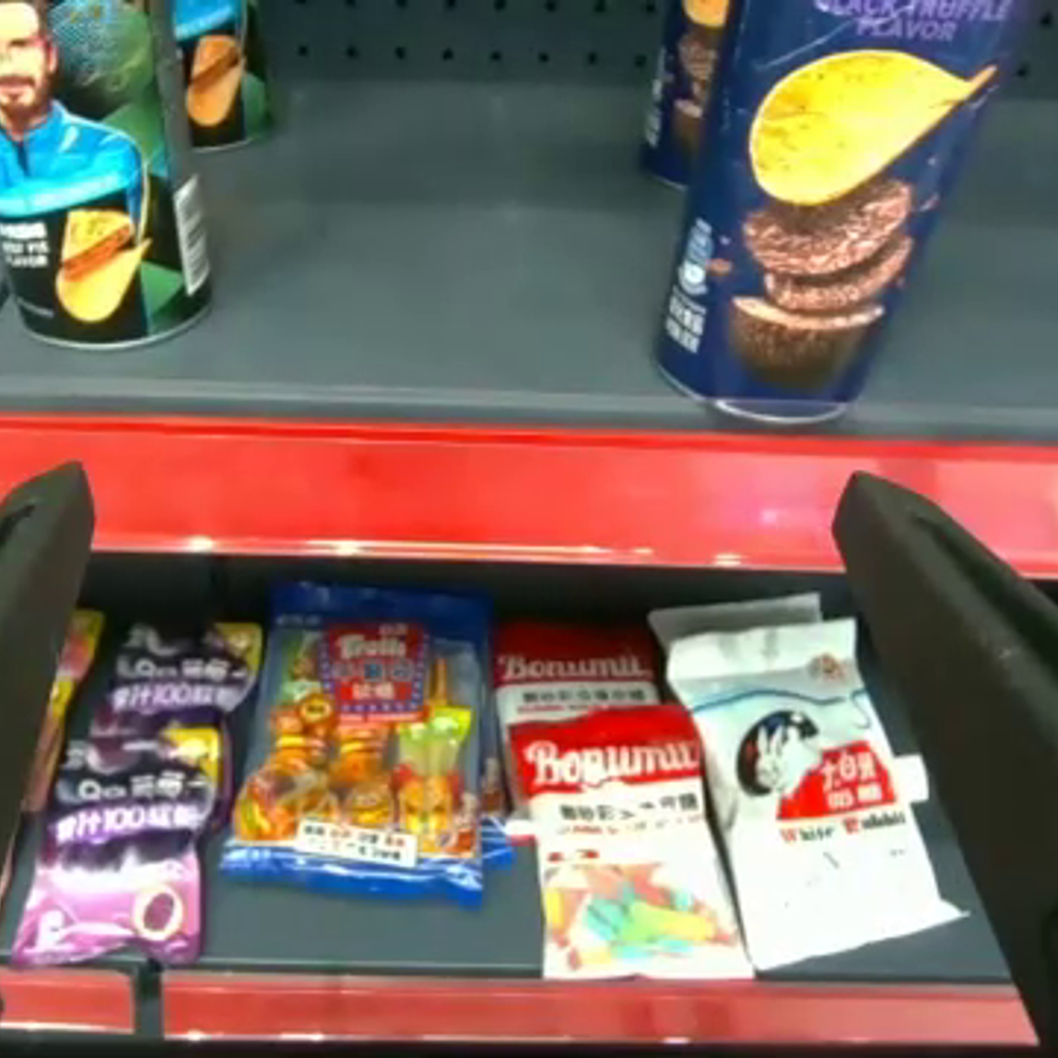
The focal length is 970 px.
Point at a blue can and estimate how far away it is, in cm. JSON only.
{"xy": [809, 204], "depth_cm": 24.0}
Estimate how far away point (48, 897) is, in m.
0.587
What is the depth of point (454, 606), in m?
0.722
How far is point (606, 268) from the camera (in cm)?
34.8
